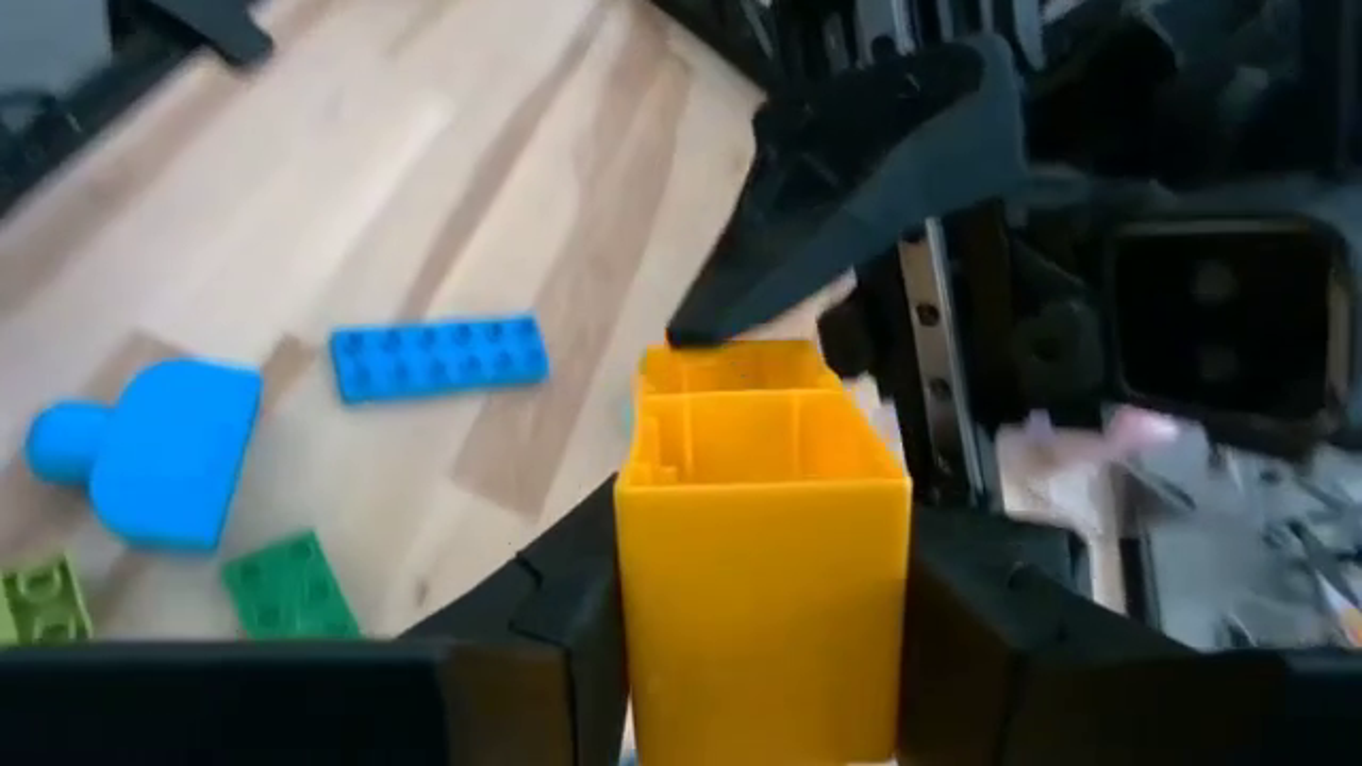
Question: how wide the larger blue brick at pixel (471, 354) is?
[A] 32 millimeters
[B] 57 millimeters
[C] 103 millimeters
Answer: A

Question: What length does the larger blue brick at pixel (471, 354) have?
[A] 96 millimeters
[B] 9 millimeters
[C] 20 millimeters
[D] 44 millimeters
Answer: A

